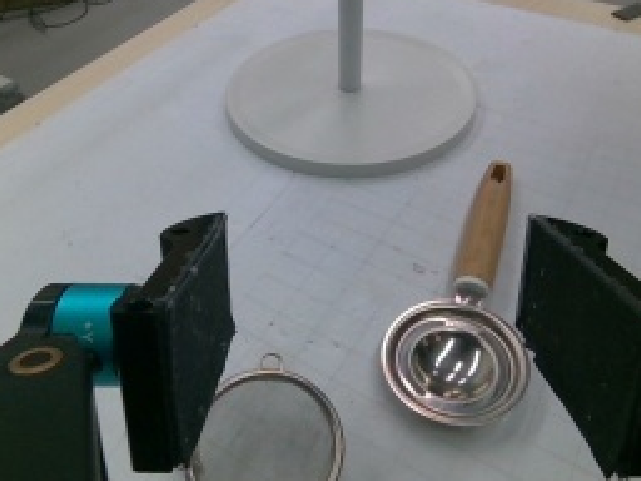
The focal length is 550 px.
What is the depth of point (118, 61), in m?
0.526
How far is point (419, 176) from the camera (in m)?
0.393
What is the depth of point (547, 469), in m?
0.249
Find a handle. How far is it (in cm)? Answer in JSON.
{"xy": [487, 219], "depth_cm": 33.6}
